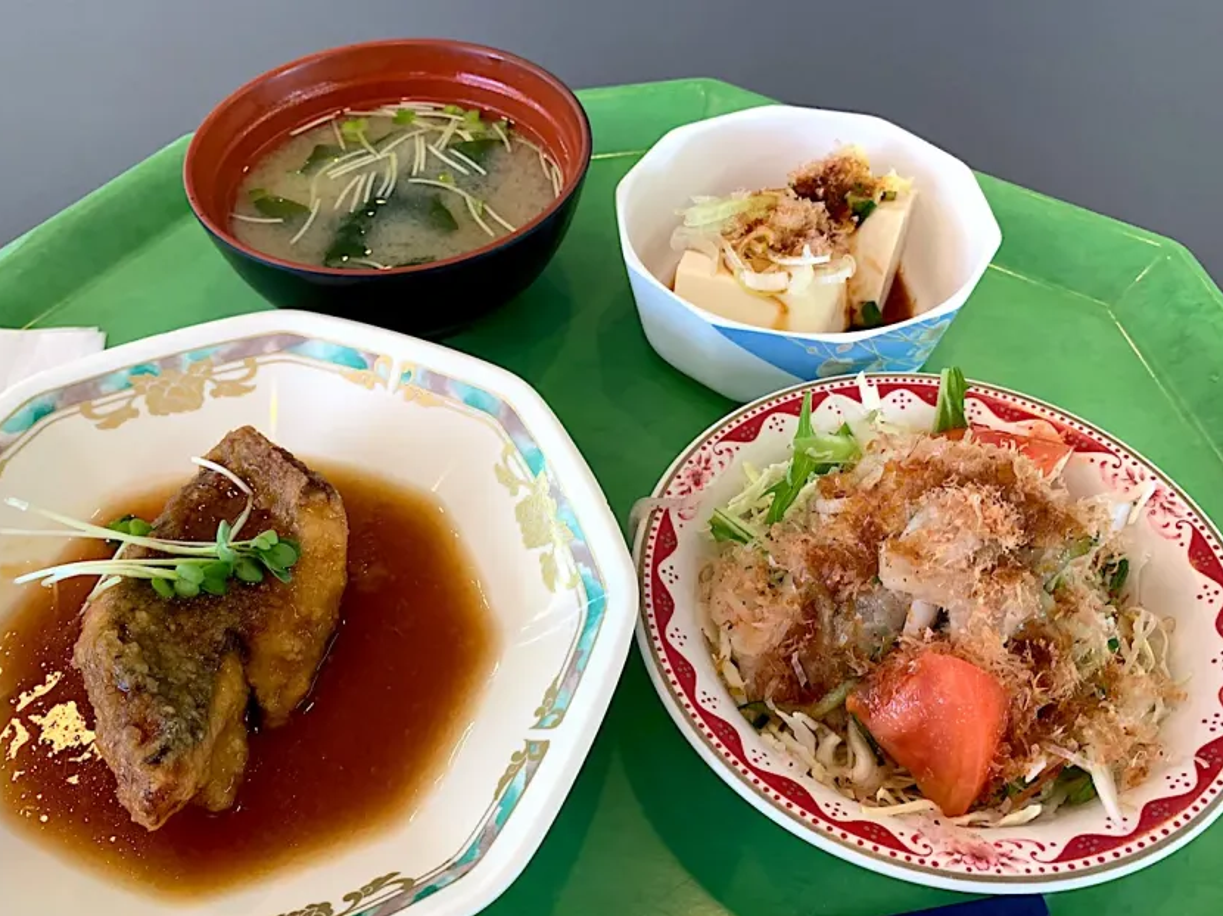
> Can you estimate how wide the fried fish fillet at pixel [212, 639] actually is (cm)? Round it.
5 cm
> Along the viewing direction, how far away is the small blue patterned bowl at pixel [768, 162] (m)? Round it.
0.42 m
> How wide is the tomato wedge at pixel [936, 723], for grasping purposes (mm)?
37 mm
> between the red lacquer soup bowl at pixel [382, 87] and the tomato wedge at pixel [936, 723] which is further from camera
the red lacquer soup bowl
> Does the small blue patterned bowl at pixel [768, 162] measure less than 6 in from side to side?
yes
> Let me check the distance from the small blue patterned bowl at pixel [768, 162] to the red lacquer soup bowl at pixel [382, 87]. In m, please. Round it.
0.13 m
